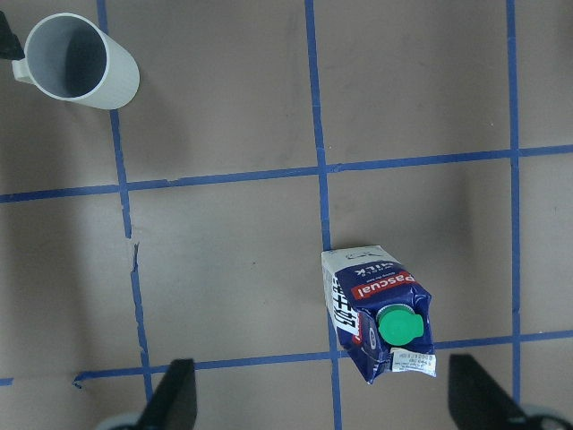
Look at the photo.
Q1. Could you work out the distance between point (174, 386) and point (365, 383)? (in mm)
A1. 479 mm.

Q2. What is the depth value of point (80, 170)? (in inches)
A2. 20.1 in.

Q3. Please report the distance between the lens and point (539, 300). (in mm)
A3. 537 mm.

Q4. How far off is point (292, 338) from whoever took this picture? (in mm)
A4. 541 mm.

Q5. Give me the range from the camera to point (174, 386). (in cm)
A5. 12.4 cm.

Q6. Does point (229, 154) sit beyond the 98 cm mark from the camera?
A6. No.

